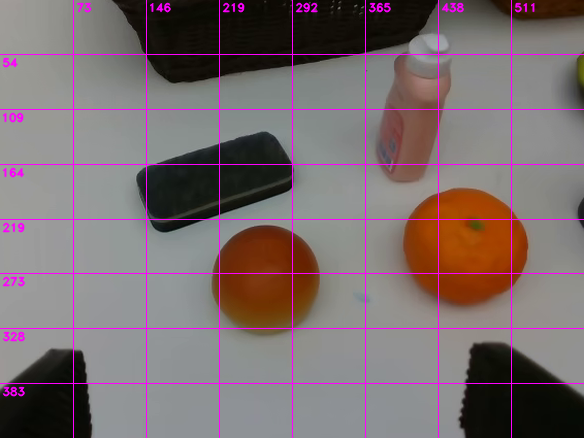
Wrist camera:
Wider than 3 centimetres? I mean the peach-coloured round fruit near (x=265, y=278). Yes.
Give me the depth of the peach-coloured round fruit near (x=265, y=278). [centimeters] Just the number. 33.8
